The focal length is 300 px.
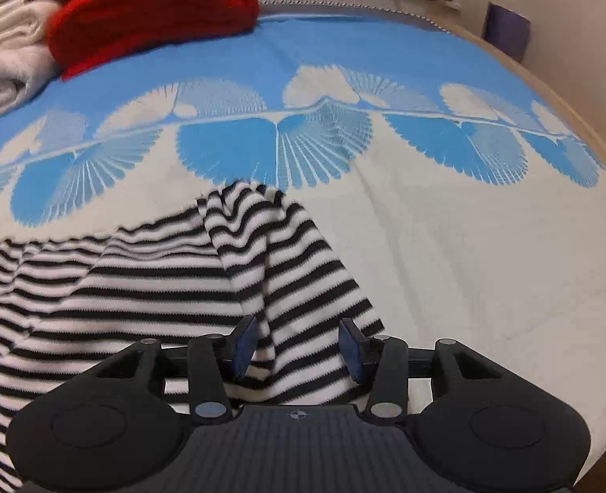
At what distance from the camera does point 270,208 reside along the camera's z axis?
19.9 centimetres

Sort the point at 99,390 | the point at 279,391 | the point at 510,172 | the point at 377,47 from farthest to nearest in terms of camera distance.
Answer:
the point at 377,47 > the point at 510,172 > the point at 279,391 > the point at 99,390

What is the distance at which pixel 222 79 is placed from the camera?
44.7 cm

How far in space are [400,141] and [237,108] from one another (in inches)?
9.00

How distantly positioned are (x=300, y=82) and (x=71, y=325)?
0.46m

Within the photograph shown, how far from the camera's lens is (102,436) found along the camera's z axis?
0.130 feet

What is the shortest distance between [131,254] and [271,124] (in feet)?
0.83

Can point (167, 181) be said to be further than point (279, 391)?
Yes

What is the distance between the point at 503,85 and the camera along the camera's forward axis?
0.57 meters

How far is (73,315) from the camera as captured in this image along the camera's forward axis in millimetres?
148

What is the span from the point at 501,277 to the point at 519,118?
0.46 metres

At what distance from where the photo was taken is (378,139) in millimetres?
353

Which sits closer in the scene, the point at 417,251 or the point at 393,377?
the point at 393,377

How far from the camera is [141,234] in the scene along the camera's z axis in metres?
0.21

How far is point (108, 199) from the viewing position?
282 millimetres

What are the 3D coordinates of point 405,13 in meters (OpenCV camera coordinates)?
(0.454, -1.036, 0.969)

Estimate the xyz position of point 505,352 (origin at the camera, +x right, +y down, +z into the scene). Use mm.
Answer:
(174, 89, 201)

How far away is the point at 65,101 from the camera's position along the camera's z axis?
1.445 ft

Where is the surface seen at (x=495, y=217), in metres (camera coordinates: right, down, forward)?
(0.220, -0.034, 0.290)

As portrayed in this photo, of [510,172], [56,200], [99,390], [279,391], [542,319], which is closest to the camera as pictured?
[99,390]

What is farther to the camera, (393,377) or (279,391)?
(279,391)

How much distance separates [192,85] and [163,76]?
0.10m

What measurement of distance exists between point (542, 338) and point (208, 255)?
0.30 meters
